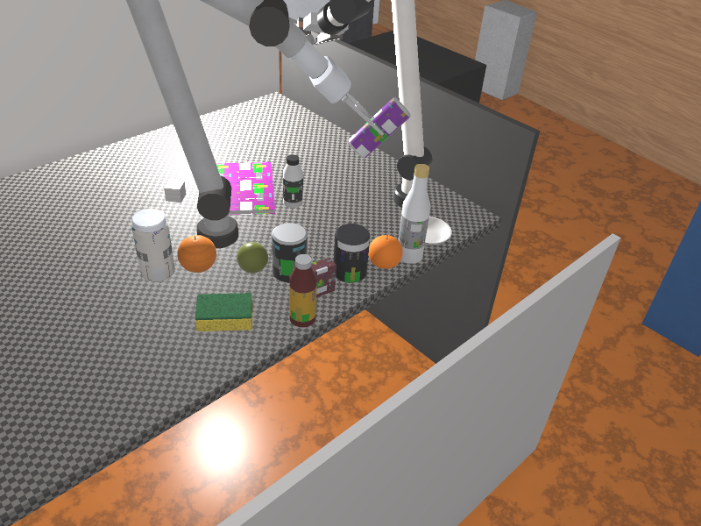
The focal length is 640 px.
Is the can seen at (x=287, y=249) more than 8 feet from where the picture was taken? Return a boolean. false
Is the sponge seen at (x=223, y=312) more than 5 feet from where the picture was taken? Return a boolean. false
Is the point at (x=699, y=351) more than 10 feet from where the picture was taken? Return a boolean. false
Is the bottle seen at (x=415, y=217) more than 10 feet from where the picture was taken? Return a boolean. false
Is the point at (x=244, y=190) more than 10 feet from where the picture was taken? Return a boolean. false
